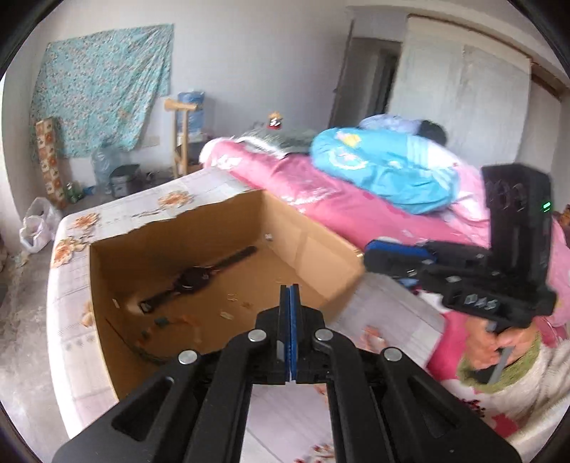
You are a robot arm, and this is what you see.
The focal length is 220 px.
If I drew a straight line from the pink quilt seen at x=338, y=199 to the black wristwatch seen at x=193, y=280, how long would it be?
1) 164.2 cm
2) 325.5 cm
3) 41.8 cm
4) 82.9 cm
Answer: 3
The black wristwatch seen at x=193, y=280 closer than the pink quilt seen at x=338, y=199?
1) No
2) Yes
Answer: 2
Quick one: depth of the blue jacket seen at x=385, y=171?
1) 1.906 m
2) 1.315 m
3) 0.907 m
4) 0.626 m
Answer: 4
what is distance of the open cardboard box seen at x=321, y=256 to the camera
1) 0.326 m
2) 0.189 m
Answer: 1
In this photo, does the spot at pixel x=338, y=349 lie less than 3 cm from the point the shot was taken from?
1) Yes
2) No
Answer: 2
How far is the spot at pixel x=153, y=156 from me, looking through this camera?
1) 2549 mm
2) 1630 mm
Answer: 2
